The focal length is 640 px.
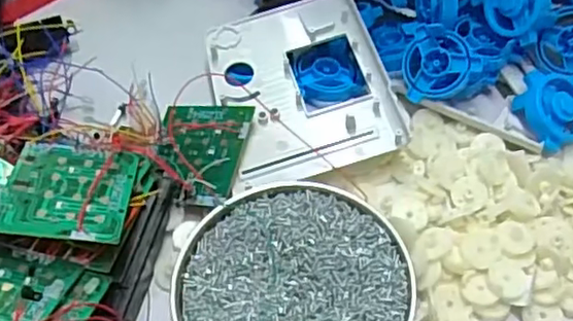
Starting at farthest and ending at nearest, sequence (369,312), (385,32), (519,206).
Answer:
(385,32) > (519,206) > (369,312)

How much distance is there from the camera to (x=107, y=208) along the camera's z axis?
357 millimetres

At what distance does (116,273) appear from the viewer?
1.157 ft

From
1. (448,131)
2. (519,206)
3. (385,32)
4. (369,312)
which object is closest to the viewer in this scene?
(369,312)

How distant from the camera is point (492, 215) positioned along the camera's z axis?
398mm

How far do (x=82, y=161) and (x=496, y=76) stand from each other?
28.9cm

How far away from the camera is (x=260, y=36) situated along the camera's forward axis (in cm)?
46.9

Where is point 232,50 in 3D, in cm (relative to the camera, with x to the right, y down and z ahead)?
(-3.9, -8.0, 46.6)

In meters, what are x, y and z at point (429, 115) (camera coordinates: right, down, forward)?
(0.103, -0.032, 0.457)

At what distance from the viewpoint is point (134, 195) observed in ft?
1.24

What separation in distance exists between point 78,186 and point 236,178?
0.322 feet

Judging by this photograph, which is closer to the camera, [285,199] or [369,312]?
[369,312]

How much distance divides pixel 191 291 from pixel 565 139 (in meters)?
0.27

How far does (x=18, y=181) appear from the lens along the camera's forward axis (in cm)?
36.2

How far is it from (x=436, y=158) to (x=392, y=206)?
0.05m

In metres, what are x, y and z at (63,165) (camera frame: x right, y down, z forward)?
(-0.132, 0.003, 0.379)

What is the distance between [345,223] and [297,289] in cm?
5.0

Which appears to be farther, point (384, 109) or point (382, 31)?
point (382, 31)

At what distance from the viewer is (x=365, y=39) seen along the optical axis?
0.45 meters

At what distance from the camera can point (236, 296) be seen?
37.4 cm

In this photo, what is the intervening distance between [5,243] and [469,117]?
307 millimetres

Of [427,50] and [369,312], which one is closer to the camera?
[369,312]

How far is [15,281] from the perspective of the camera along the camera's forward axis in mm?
331
